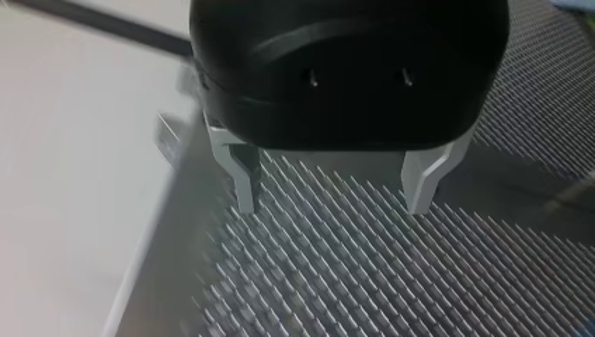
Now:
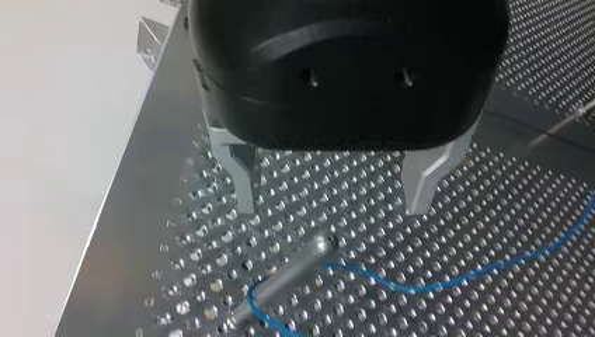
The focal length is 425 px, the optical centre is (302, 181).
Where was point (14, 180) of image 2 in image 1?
[37, 296]
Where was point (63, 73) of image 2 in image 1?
[86, 176]
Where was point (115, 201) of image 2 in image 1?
[137, 313]
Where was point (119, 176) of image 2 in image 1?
[141, 285]
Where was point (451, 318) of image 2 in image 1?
out of view
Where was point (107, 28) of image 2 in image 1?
[128, 127]
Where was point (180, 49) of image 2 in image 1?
[199, 147]
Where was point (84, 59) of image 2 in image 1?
[106, 160]
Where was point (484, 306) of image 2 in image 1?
out of view
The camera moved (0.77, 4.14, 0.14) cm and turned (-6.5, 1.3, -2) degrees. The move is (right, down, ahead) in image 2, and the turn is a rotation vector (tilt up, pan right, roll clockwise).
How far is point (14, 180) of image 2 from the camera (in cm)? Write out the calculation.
Same point in image 1: (37, 296)
Lens distortion: small
With the camera's turn undone = (37, 296) rotated by (6.5, -1.3, 2) degrees = (27, 238)
Parallax in y = 238 − 180 = 58 px
Pixels from centre = 238 − 181 = 57 px
Depth = (focal length × move down − pixels from centre × move ahead) ÷ parallax = (425 × 4.14 − 57 × 0.14) ÷ 58 = (1759.5 − 7.98) ÷ 58 = 1751.52 ÷ 58 = 30.2 cm
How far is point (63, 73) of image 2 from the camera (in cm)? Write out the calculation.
Same point in image 1: (86, 176)
Lens distortion: small
With the camera's turn undone = (86, 176) rotated by (6.5, -1.3, 2) degrees = (73, 119)
Parallax in y = 119 − 73 = 46 px
Pixels from centre = 119 − 181 = -62 px
Depth = (focal length × move down − pixels from centre × move ahead) ÷ parallax = (425 × 4.14 − (-62) × 0.14) ÷ 46 = (1759.5 − (-8.68)) ÷ 46 = 1768.18 ÷ 46 = 38.4 cm
